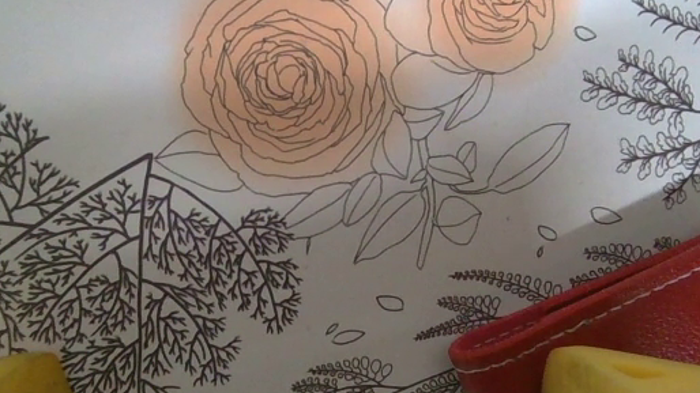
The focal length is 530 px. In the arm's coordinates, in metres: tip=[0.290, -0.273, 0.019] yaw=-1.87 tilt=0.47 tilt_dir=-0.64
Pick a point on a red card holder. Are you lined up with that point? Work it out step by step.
Red card holder: at (666, 306)
Spot straight below the gripper: (314, 357)
Gap right in the picture ≈ 0.062 m
Gap up in the picture ≈ 0.009 m
Picture right, in the arm's axes = (cos(yaw), sin(yaw)) = (cos(-1.87), sin(-1.87)) = (-0.295, -0.956)
Picture up, in the arm's axes = (-sin(yaw), cos(yaw)) = (0.956, -0.295)
Move = gap right × picture right + gap up × picture up = 0.062 × (-0.295, -0.956) + 0.009 × (0.956, -0.295) = (-0.010, -0.062) m
New position = tip + move = (0.290, -0.273) + (-0.010, -0.062) = (0.280, -0.335) m
Distance to move = √((-0.010)² + (-0.062)²) = 0.063 m
Lined up (within 0.02 m)? 0.063 ≥ 0.02, so no
